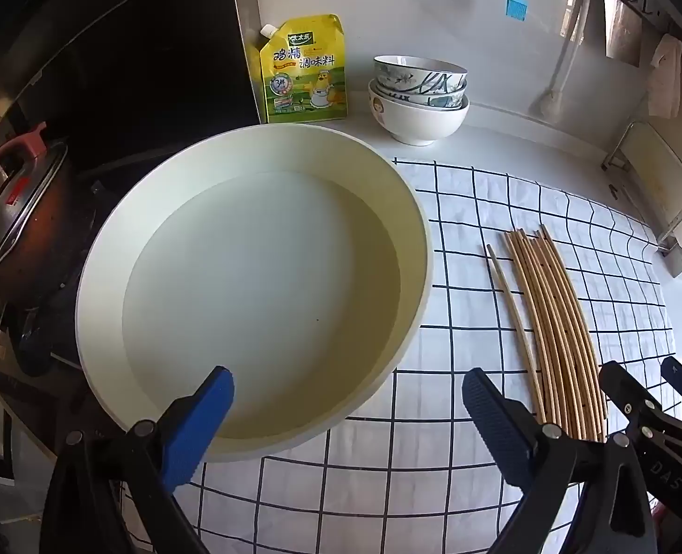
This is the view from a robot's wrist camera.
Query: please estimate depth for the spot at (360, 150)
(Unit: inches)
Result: 9.1 inches
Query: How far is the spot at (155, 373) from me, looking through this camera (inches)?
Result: 7.4 inches
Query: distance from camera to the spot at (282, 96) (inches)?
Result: 14.4 inches
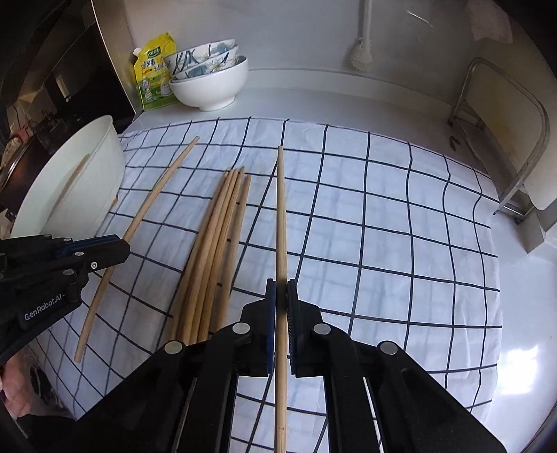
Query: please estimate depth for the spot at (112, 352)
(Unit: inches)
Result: 5.1 inches
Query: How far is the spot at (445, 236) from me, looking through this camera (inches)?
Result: 6.4 inches
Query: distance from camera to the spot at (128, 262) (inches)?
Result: 6.9 inches
